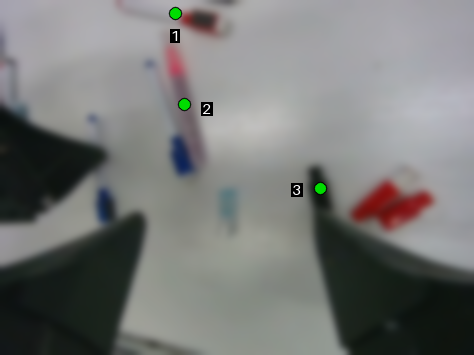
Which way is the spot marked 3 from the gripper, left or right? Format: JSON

{"result": "right"}

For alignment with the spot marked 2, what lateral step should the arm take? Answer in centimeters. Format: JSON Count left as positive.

{"left_cm": 3.9}

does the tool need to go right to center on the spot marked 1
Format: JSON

{"result": false}

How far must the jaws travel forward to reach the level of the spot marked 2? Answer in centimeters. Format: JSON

{"result_cm": 12.0}

